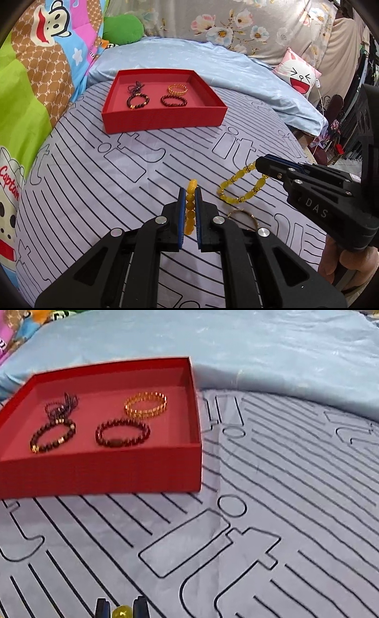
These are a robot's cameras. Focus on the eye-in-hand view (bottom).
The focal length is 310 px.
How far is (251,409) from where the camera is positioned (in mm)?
405

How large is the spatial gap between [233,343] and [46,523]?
452 millimetres

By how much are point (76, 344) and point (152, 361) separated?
0.231m

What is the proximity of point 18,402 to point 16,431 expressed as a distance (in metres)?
0.045

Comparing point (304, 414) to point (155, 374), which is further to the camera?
point (155, 374)

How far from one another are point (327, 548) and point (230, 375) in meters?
0.290

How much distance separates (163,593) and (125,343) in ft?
1.572

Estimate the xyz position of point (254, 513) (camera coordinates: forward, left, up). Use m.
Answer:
(0.260, -0.056, -0.040)

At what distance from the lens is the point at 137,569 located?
215 millimetres

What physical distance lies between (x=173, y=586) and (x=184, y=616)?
0.025 meters

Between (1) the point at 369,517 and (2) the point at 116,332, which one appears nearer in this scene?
(1) the point at 369,517

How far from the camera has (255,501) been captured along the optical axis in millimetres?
271

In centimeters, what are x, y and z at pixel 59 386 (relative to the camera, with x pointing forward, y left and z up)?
(44.7, 19.4, 12.9)

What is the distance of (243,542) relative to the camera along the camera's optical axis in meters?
0.236

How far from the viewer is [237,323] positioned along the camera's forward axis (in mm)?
674

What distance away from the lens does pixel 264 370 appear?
44.3cm

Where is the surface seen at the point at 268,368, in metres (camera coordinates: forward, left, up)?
(0.447, -0.122, 0.146)

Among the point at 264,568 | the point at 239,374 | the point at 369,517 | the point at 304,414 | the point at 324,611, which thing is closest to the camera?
the point at 324,611

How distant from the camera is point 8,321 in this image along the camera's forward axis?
58.0cm

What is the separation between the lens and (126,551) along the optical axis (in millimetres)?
226

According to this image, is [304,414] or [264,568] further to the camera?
[304,414]

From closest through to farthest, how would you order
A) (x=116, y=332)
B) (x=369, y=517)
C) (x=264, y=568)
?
(x=264, y=568)
(x=369, y=517)
(x=116, y=332)

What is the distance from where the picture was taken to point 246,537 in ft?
0.788
